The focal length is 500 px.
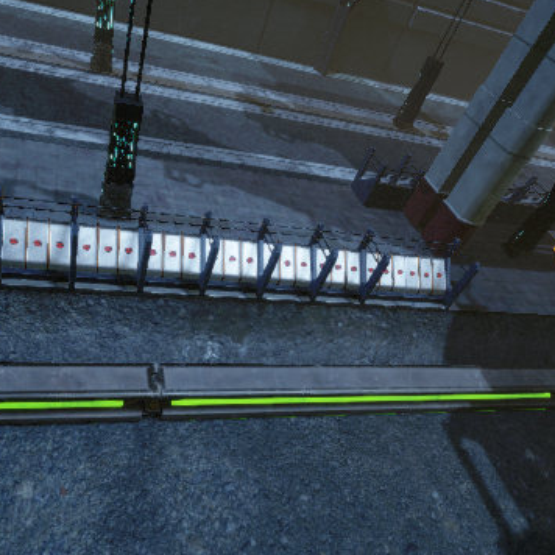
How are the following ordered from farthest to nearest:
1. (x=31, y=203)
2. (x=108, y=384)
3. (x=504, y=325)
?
(x=504, y=325), (x=31, y=203), (x=108, y=384)

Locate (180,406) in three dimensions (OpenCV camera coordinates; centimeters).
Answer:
(-175, 230, 853)

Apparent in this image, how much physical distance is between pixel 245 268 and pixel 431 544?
5.97 meters

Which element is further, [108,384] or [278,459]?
[278,459]

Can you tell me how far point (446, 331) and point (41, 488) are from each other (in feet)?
30.8

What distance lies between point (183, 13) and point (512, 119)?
13.7 m

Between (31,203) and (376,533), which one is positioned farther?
(31,203)

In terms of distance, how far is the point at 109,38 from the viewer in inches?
598

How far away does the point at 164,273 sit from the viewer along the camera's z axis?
9.30 m

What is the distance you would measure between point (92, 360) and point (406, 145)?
14604 millimetres

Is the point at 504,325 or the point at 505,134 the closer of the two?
the point at 505,134

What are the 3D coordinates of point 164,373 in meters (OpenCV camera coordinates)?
(-1.97, 1.67, 8.31)

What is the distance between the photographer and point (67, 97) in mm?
13796

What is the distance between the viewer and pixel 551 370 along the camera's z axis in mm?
12243

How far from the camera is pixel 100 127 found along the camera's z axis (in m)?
13.2

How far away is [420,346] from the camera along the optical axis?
11.9 m

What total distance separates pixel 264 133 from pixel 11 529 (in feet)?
42.8

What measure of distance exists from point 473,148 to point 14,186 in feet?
35.0

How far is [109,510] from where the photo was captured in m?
6.94

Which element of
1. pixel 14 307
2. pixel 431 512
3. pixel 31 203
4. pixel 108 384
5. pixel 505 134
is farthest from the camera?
pixel 505 134

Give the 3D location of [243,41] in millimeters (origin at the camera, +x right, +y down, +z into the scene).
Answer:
(-1503, -9462, 21408)

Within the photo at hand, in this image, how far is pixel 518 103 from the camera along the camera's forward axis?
39.0 feet

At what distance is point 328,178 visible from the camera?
15.2 metres
